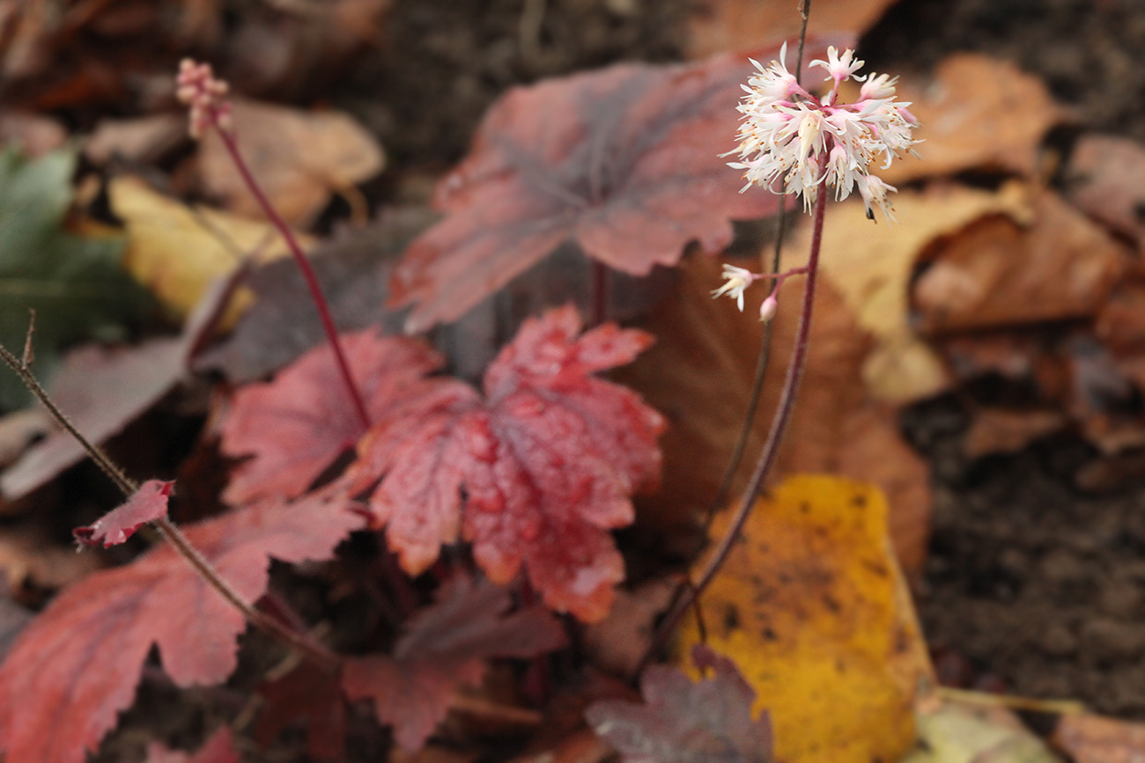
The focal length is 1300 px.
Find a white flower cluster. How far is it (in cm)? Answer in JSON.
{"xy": [823, 133], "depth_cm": 26.0}
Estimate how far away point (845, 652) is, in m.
0.378
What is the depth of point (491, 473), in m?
0.328
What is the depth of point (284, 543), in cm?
32.5
